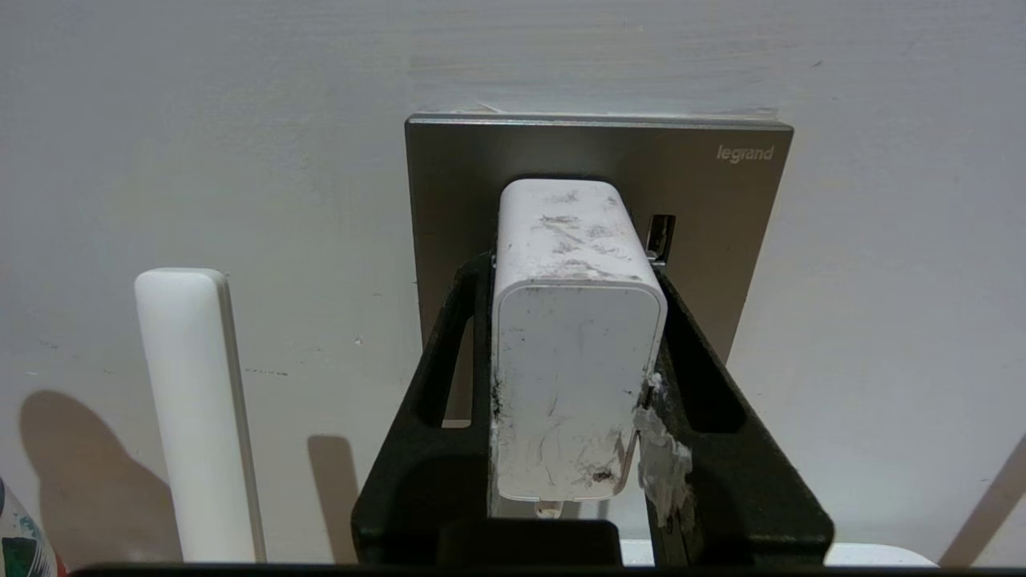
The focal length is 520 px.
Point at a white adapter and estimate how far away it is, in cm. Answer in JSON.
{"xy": [577, 353], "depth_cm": 9.3}
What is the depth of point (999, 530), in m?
0.21
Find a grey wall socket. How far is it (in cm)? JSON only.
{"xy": [721, 208], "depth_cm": 12.8}
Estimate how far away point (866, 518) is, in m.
0.20
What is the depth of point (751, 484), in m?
0.07
